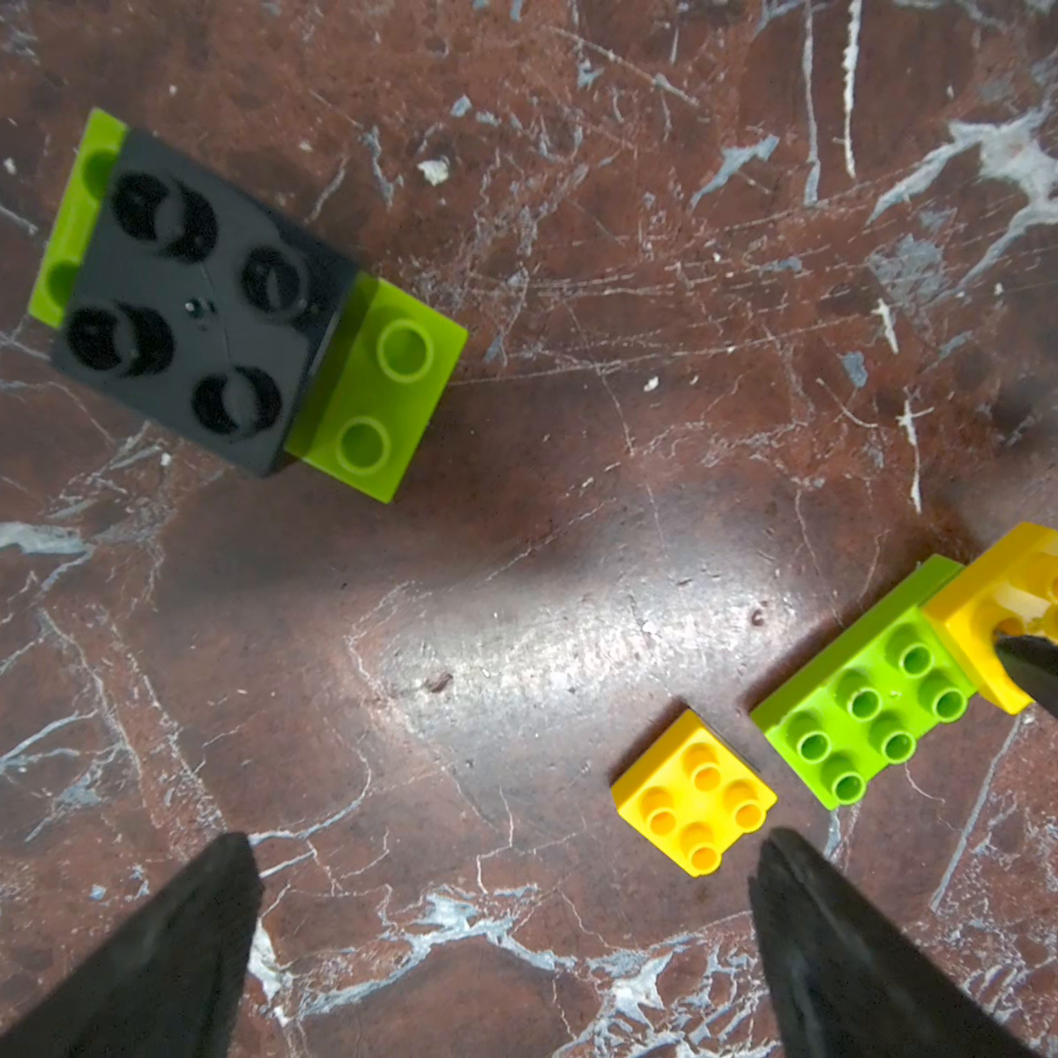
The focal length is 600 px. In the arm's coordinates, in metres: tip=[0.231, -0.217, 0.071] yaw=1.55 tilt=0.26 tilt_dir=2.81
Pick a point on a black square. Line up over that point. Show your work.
Black square: pixel (203, 302)
Spot straight below the gripper: (489, 677)
Gap right in the picture ≈ -0.039 m
Gap up in the picture ≈ 0.080 m
Picture right, in the arm's axes = (cos(yaw), sin(yaw)) = (cos(1.55), sin(1.55)) = (0.021, 1.000)
Picture up, in the arm's axes = (-sin(yaw), cos(yaw)) = (-1.000, 0.021)
Move = gap right × picture right + gap up × picture up = -0.039 × (0.021, 1.000) + 0.080 × (-1.000, 0.021) = (-0.081, -0.037) m
Target = tip + move = (0.231, -0.217) + (-0.081, -0.037) = (0.150, -0.254) m
Length of the move = √((-0.081)² + (-0.037)²) = 0.089 m
Lined up before the move (within 0.02 m)? 0.089 ≥ 0.02, so no
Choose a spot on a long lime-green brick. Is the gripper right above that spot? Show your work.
Long lime-green brick: pixel (386, 393)
Spot straight below the gripper: (489, 677)
Gap right in the picture ≈ -0.018 m
Gap up in the picture ≈ 0.069 m
Picture right, in the arm's axes = (cos(yaw), sin(yaw)) = (cos(1.55), sin(1.55)) = (0.021, 1.000)
Picture up, in the arm's axes = (-sin(yaw), cos(yaw)) = (-1.000, 0.021)
Move = gap right × picture right + gap up × picture up = -0.018 × (0.021, 1.000) + 0.069 × (-1.000, 0.021) = (-0.069, -0.017) m
Target = tip + move = (0.231, -0.217) + (-0.069, -0.017) = (0.162, -0.234) m
Length of the move = √((-0.069)² + (-0.017)²) = 0.071 m
Lined up (within 0.02 m)? 0.071 ≥ 0.02, so no
